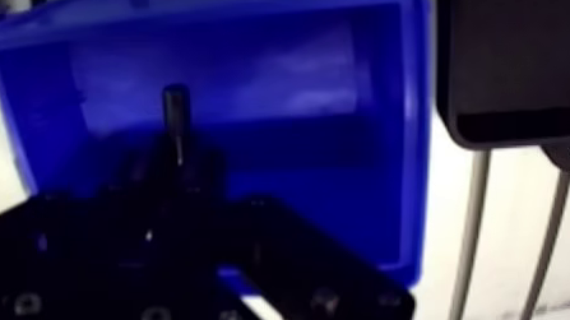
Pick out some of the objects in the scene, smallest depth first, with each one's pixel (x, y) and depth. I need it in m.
- metal nut: [26, 304]; 0.078 m
- metal nut: [389, 298]; 0.092 m
- metal nut: [324, 298]; 0.093 m

